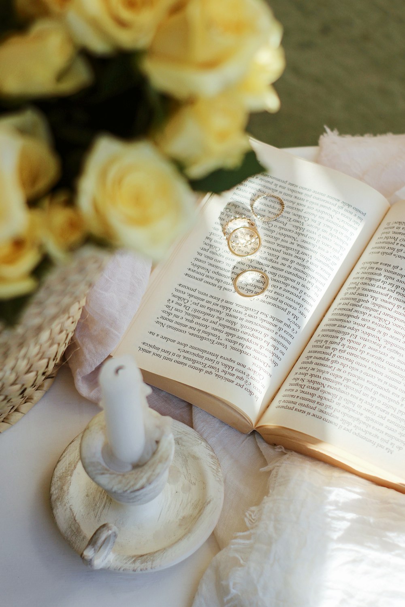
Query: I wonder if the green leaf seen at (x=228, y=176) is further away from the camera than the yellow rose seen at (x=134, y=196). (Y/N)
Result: Y
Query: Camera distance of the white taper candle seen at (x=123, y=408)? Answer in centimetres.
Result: About 49.3cm.
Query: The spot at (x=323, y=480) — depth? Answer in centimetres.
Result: Around 64.2cm.
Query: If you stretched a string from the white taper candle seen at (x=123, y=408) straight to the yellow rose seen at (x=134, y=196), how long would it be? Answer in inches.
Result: I get 5.8in.
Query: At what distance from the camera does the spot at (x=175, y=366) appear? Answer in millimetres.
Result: Roughly 700mm.
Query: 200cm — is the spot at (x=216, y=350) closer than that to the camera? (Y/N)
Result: Y
